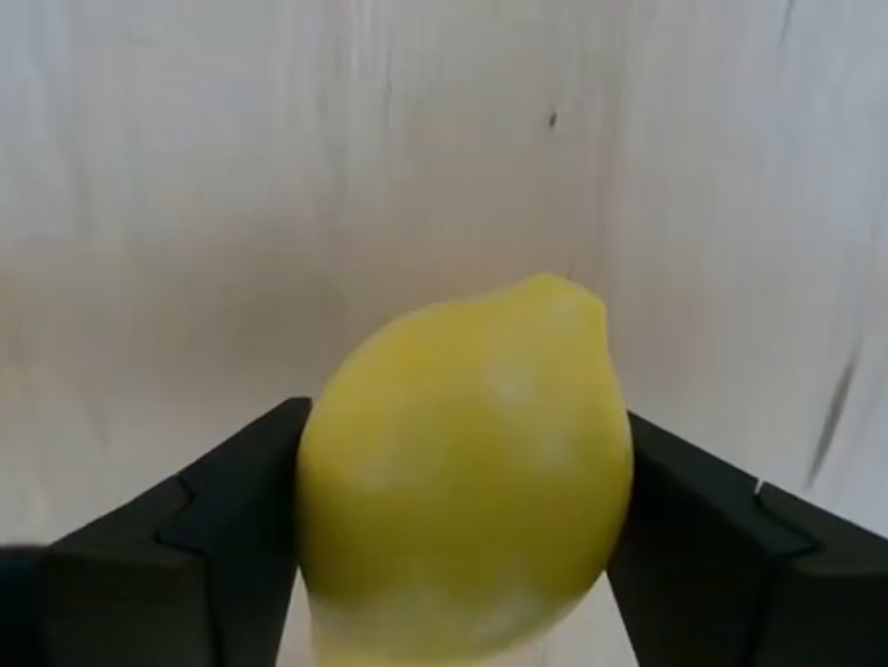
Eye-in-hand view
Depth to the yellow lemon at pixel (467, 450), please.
The camera is 7.4 centimetres from the yellow lemon at pixel (467, 450).
